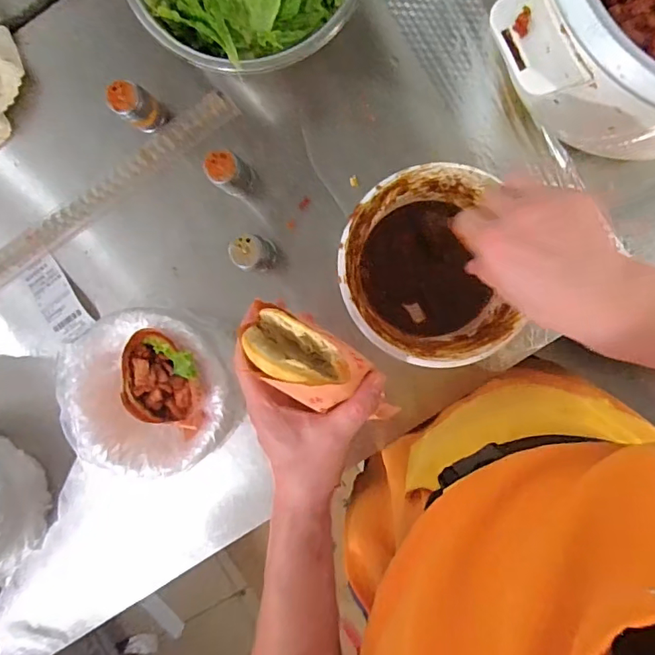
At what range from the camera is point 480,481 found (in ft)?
1.150

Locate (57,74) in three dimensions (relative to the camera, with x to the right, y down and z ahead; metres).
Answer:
(-0.341, -0.321, 0.620)

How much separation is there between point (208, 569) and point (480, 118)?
1.568 m

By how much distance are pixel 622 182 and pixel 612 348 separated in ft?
1.235

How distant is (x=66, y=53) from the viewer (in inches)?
24.08

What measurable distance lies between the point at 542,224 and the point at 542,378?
32.8 centimetres

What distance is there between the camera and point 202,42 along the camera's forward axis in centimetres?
55.6

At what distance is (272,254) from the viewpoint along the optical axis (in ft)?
2.041

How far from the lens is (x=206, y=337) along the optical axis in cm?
54.9

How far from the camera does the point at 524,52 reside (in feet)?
1.284

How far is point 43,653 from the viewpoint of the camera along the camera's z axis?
0.700 m

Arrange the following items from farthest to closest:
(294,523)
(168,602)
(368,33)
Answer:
1. (168,602)
2. (368,33)
3. (294,523)

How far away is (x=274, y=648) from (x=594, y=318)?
1.080ft

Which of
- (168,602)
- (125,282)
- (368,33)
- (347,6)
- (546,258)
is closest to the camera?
(546,258)

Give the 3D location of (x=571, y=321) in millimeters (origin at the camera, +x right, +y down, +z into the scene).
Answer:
(162, -4, 323)

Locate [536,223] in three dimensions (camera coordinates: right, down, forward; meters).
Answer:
(0.143, -0.072, 0.330)

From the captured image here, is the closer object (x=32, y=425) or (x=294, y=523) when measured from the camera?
(x=294, y=523)

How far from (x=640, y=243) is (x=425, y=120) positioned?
306 millimetres

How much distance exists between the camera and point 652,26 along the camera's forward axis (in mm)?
410

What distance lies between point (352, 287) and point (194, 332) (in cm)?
18.2

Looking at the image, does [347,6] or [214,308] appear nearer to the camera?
[347,6]

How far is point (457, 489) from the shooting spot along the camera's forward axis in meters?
0.365

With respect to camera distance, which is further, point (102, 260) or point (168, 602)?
point (168, 602)
